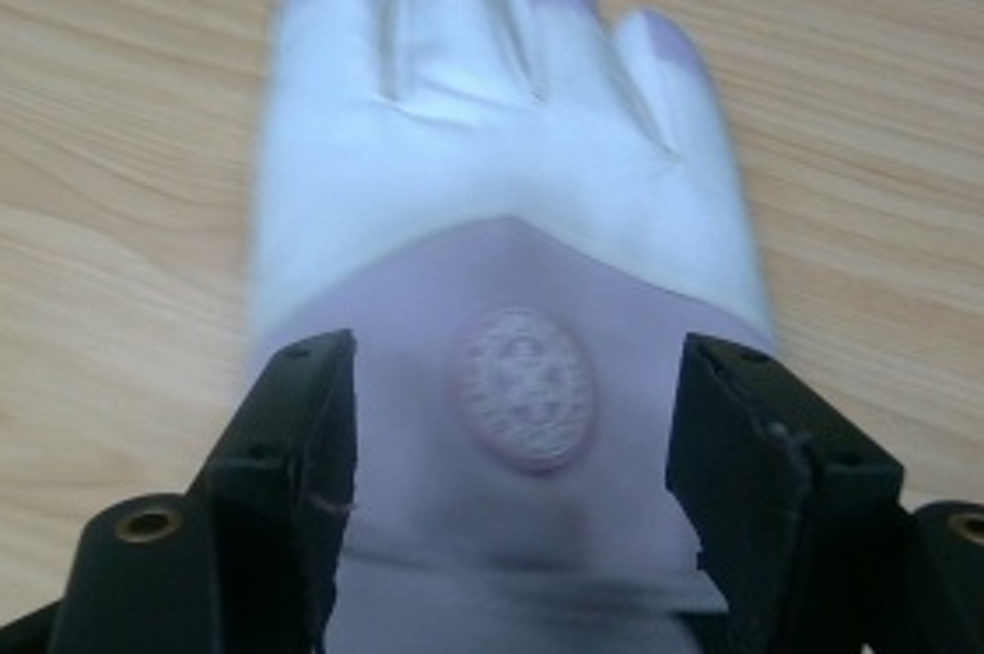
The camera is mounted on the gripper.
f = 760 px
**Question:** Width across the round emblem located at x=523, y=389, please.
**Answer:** 2.2 centimeters

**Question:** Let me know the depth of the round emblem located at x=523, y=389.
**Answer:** 11.1 centimeters

